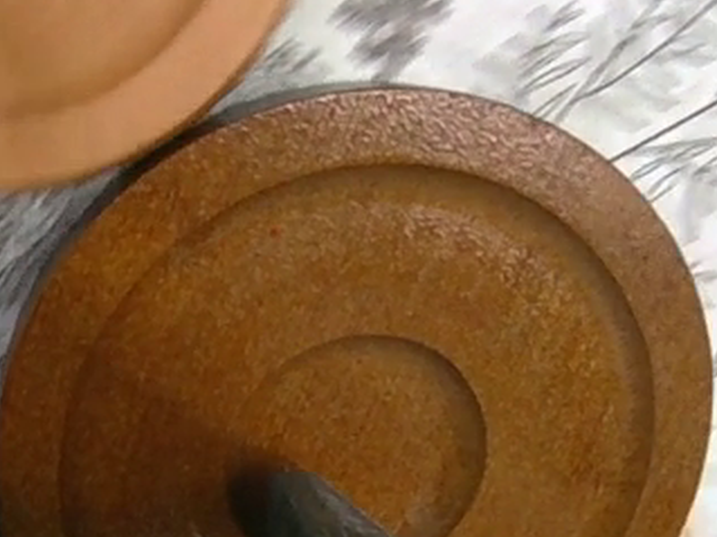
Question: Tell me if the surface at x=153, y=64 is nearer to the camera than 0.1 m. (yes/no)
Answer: no

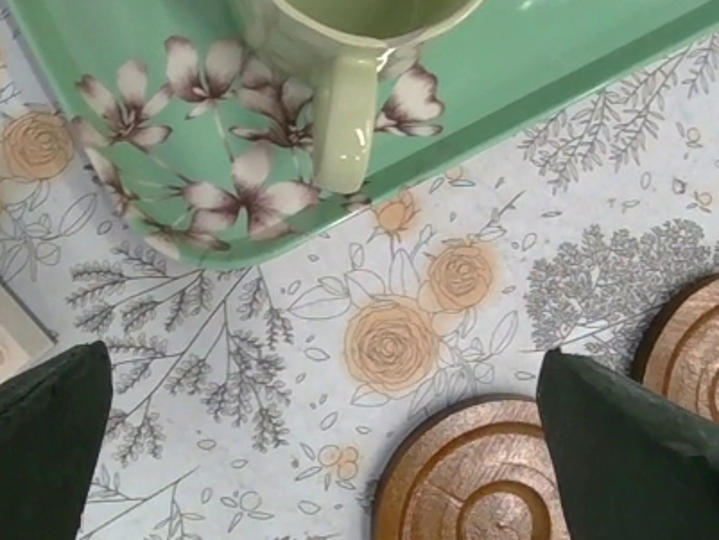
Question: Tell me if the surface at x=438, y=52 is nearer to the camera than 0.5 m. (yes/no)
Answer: yes

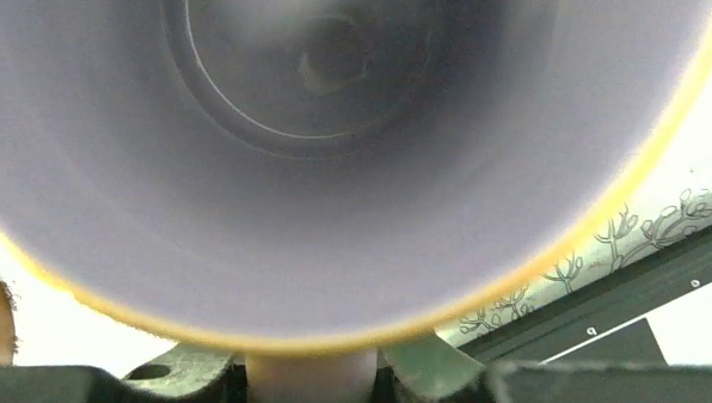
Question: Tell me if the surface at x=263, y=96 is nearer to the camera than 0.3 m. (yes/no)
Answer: yes

